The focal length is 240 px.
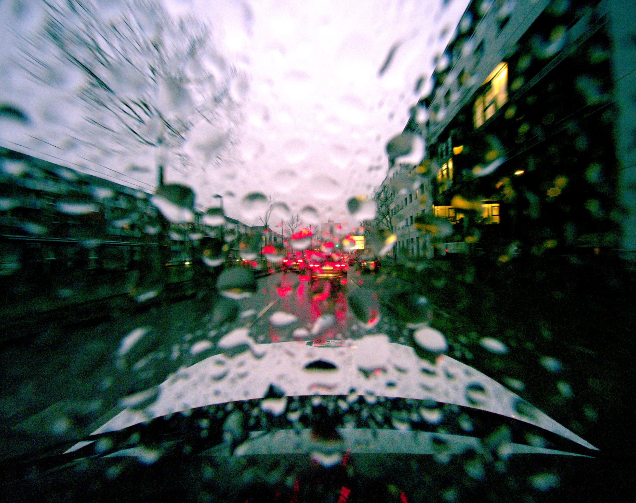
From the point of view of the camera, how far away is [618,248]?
31.1ft

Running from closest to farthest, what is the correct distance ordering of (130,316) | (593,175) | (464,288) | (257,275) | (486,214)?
(130,316) < (464,288) < (257,275) < (593,175) < (486,214)

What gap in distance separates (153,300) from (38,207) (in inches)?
1691

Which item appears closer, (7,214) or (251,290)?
(251,290)

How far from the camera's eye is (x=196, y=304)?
300 inches

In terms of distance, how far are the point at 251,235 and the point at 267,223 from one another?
2922 cm

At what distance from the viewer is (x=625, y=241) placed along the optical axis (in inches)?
372

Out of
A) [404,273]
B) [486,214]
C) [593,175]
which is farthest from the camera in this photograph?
[486,214]

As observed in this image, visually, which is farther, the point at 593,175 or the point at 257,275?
the point at 593,175

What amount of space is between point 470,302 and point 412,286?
13.4ft

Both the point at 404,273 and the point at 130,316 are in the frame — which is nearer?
the point at 130,316

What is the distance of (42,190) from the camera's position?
33461mm

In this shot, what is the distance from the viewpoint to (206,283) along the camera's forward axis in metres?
11.1

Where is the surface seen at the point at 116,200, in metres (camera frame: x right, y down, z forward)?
(-39.14, -9.22, 45.19)

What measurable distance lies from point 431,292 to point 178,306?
8.12 m

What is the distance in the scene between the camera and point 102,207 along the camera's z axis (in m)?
42.0

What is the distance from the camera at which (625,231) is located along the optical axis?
31.0 feet

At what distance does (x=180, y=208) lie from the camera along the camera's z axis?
61.9m

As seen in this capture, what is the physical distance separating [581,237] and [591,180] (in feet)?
19.3

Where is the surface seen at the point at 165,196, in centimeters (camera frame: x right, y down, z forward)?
(-629, -211, 952)

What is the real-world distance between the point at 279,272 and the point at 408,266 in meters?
10.4

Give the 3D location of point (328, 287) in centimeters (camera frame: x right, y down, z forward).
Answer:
(26, 161, 1047)

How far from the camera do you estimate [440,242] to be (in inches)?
1205
